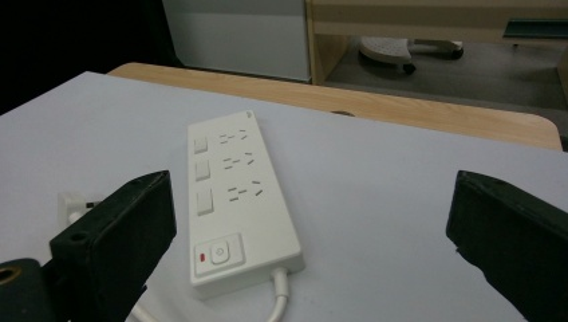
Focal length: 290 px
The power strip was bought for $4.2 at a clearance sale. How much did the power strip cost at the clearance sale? $4.2
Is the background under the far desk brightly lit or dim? Dim
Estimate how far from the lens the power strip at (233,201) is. about 26 cm
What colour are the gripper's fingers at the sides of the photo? Black
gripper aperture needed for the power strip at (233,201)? about 8 cm
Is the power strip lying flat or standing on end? Lying flat
